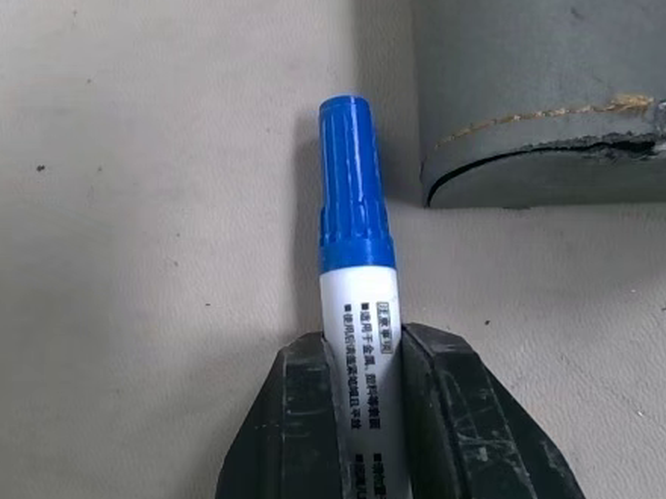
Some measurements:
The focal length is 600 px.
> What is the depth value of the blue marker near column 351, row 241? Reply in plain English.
The blue marker near column 351, row 241 sits 3.7 inches from the camera.
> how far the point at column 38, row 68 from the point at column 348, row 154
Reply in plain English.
Measured in 3D, the distance from the point at column 38, row 68 to the point at column 348, row 154 is 2.5 inches.
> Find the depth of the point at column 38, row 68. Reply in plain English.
From where the picture was taken, the point at column 38, row 68 is about 4.4 inches away.
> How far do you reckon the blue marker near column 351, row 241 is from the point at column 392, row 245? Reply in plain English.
Between the blue marker near column 351, row 241 and the point at column 392, row 245, the distance is 0.3 inches.
